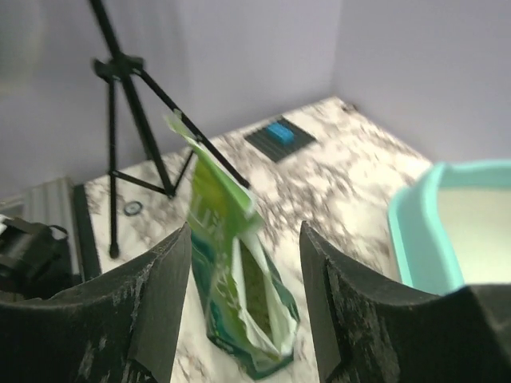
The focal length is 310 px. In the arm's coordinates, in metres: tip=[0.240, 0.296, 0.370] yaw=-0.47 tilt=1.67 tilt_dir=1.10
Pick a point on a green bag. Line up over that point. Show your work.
Green bag: at (254, 335)
Going straight down, the gripper lands at: (254, 346)
Offset right in the picture: about 0.000 m
Offset up in the picture: about 0.008 m
Picture right, in the arm's axes = (cos(yaw), sin(yaw)) = (cos(-0.47), sin(-0.47)) = (0.892, -0.453)
Picture up, in the arm's axes = (-sin(yaw), cos(yaw)) = (0.453, 0.892)
Move = offset right * picture right + offset up * picture up = 0.000 * (0.892, -0.453) + 0.008 * (0.453, 0.892) = (0.004, 0.007) m
New position = tip + move = (0.240, 0.296) + (0.004, 0.007) = (0.244, 0.303) m
Length of the move = sqrt(0.004^2 + 0.007^2) = 0.008 m
Lined up before moving (within 0.02 m)? 0.008 < 0.02, so yes
